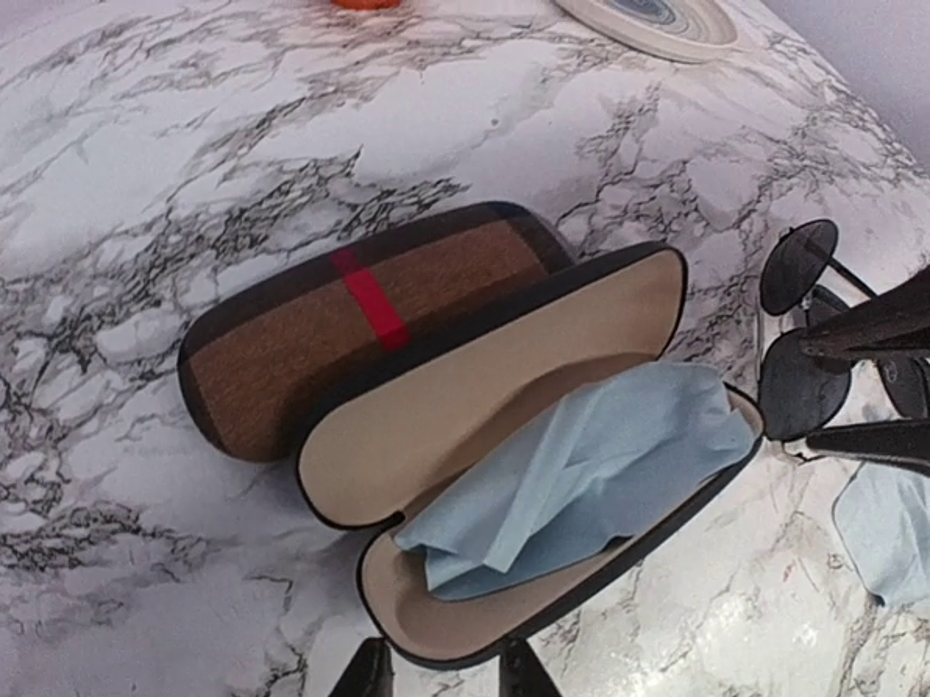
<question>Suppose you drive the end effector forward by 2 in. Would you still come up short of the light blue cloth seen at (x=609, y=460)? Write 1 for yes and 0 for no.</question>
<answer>1</answer>
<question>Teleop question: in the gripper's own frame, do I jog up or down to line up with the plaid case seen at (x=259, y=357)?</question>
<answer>Up.</answer>
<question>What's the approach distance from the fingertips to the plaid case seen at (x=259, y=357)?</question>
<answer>87 mm.</answer>
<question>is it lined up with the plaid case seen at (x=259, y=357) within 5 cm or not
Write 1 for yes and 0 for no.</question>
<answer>0</answer>
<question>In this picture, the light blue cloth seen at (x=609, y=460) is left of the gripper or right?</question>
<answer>Right.</answer>
